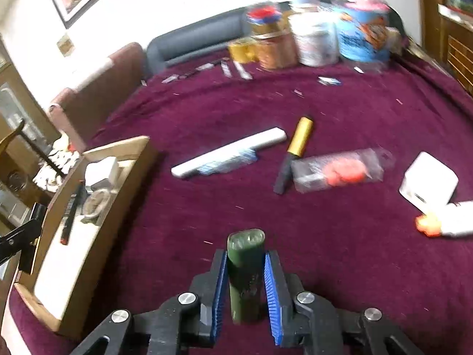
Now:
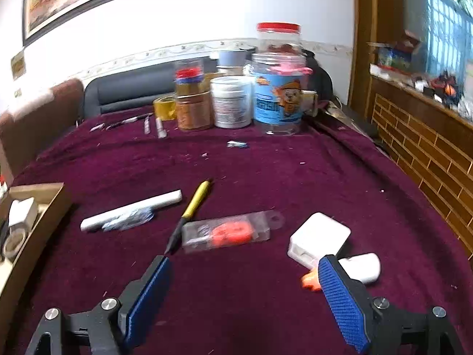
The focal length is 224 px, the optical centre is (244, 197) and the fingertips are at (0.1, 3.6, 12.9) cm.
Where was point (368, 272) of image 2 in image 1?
out of view
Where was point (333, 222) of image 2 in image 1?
[440, 164]
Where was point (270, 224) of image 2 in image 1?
[381, 162]
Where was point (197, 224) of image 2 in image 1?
[306, 161]
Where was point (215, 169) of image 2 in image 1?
[311, 106]
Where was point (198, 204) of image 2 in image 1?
[304, 141]
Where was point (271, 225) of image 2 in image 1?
[382, 163]
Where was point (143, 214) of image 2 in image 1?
[245, 154]
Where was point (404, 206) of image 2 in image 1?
out of view
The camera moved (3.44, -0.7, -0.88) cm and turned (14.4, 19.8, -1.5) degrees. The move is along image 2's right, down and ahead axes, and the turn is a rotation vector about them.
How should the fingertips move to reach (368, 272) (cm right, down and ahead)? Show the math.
In image 1: out of view, so can't triangulate
Depth by eye ≈ 16.4 cm
Right of the camera ≈ 10.6 cm
Down from the camera ≈ 6.5 cm
Offset = (right, down, depth) − fingertips = (10.6, 6.5, 16.4) − (0.1, 3.6, 12.9) = (10.5, 2.9, 3.5) cm
Between the fingers? no
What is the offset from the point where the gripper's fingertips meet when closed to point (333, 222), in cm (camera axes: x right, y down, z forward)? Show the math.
In image 1: (440, 164)
Lens distortion: too large to triangulate
Depth by eye ≈ 21.3 cm
Right of the camera ≈ 9.0 cm
Down from the camera ≈ 2.6 cm
Offset = (right, down, depth) − fingertips = (9.0, 2.6, 21.3) − (0.1, 3.6, 12.9) = (8.9, -1.0, 8.4) cm
Between the fingers? no
